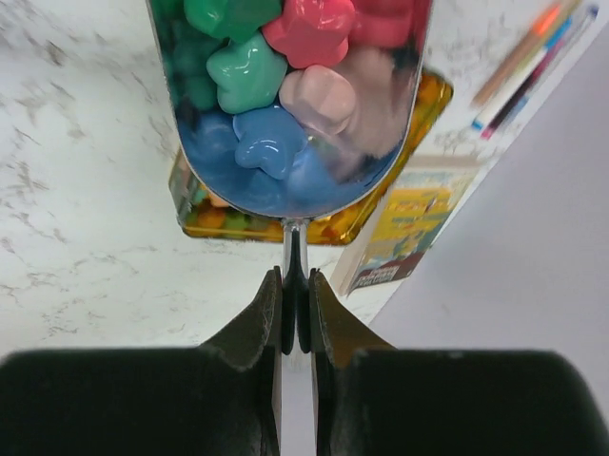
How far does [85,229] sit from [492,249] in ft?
1.499

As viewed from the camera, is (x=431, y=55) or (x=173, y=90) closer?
(x=173, y=90)

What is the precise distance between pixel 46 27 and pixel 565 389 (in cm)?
26.4

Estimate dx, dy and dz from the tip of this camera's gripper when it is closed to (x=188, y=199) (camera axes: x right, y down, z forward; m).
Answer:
(-0.075, -0.040, 0.103)

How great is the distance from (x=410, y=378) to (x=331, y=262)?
442mm

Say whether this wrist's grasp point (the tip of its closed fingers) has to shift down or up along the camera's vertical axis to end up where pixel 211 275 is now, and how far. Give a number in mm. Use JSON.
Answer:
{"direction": "down", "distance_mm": 28}

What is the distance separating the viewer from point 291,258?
0.431 ft

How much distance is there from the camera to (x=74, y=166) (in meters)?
0.256

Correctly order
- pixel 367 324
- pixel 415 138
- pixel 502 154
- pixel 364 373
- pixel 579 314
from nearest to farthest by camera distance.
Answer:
1. pixel 364 373
2. pixel 415 138
3. pixel 579 314
4. pixel 502 154
5. pixel 367 324

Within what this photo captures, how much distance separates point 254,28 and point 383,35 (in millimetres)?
39

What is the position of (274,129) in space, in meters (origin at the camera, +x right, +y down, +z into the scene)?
(-0.009, -0.032, 0.121)

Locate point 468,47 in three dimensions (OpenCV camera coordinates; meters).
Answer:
(0.148, -0.163, 0.330)

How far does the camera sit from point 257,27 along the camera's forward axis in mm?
108

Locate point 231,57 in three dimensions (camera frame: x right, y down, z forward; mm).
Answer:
(-21, -51, 111)

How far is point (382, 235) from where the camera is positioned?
1.415 feet

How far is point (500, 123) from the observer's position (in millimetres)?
410

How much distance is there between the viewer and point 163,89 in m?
0.246

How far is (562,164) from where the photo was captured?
41.3 centimetres

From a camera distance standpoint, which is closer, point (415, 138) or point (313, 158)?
point (313, 158)

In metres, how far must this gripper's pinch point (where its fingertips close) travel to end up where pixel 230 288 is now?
0.287

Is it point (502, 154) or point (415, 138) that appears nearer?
point (415, 138)

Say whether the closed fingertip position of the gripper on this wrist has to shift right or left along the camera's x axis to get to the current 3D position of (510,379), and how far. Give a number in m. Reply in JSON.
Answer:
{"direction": "right", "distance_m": 0.020}

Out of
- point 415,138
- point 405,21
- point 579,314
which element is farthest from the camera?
point 579,314

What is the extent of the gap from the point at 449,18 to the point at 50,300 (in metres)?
0.418

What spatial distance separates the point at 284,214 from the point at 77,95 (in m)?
0.181

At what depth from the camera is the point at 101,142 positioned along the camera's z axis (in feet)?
0.831

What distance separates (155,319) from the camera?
40.4 cm
